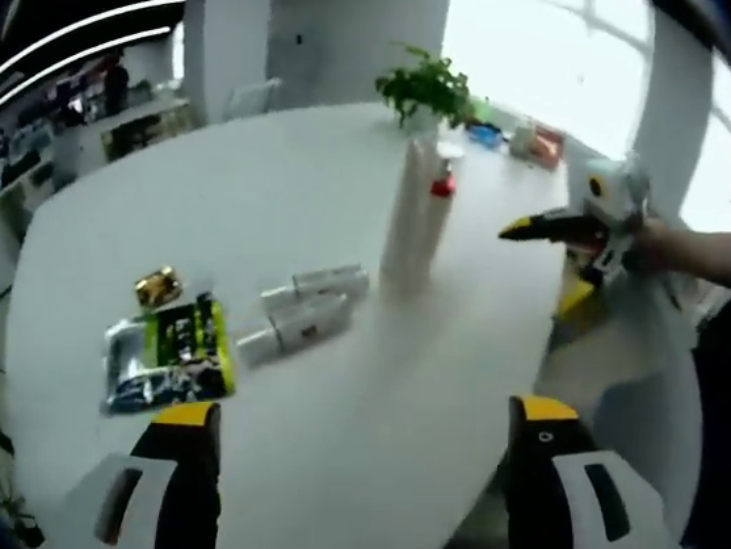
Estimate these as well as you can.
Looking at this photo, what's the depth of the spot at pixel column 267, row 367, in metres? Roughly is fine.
I'd say 0.24m.
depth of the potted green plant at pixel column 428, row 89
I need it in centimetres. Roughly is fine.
The potted green plant at pixel column 428, row 89 sits about 79cm away.
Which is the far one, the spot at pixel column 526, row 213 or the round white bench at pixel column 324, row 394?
I'd go with the spot at pixel column 526, row 213.
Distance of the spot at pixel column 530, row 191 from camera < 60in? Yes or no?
yes
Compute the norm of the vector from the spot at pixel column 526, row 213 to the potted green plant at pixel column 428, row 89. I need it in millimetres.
That's roughly 552mm.
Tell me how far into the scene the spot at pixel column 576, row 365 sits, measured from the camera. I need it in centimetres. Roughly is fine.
Around 29cm.
